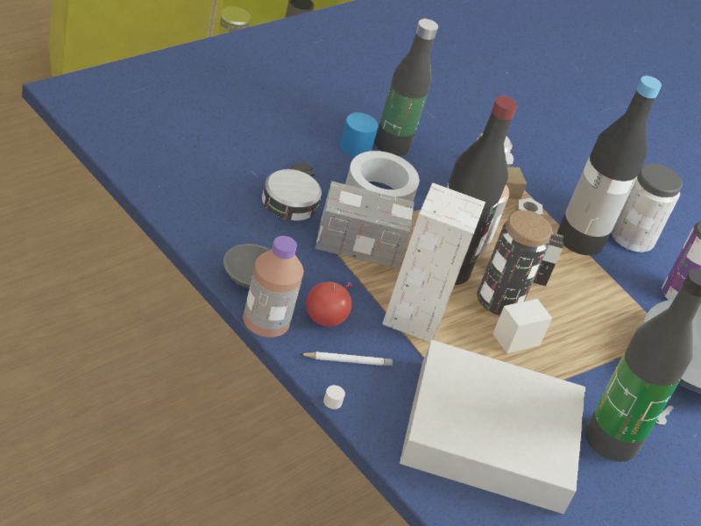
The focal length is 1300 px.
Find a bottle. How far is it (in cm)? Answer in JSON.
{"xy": [407, 94], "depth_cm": 200.4}
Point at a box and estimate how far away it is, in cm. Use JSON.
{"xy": [432, 261], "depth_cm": 169.6}
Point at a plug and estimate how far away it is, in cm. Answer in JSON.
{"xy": [303, 168], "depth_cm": 199.6}
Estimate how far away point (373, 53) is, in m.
2.293
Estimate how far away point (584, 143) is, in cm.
223.1
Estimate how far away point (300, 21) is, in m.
2.318
